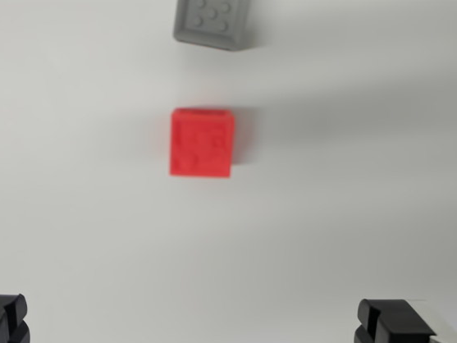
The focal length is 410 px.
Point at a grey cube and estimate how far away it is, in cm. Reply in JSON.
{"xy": [213, 24], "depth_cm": 32.9}
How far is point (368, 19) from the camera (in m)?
0.377
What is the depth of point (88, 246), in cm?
44.3
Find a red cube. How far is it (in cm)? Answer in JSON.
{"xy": [203, 133], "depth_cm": 35.5}
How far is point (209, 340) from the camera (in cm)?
47.6
